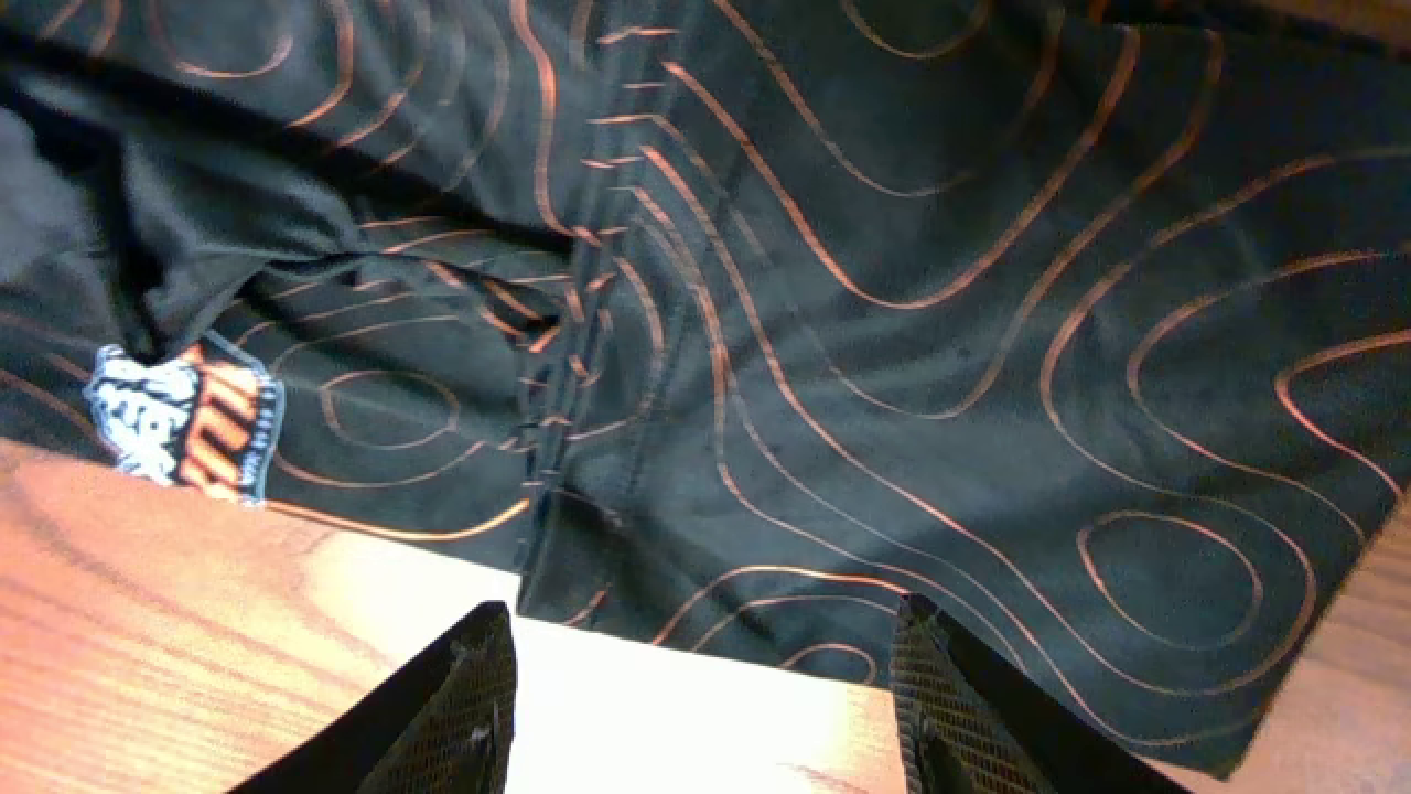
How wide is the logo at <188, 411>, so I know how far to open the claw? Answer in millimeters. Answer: ~56 mm
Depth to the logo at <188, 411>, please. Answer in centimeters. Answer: ~20.1 cm
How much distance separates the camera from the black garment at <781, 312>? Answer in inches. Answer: ~6.8 in
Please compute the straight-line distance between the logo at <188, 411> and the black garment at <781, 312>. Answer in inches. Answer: ~6.7 in
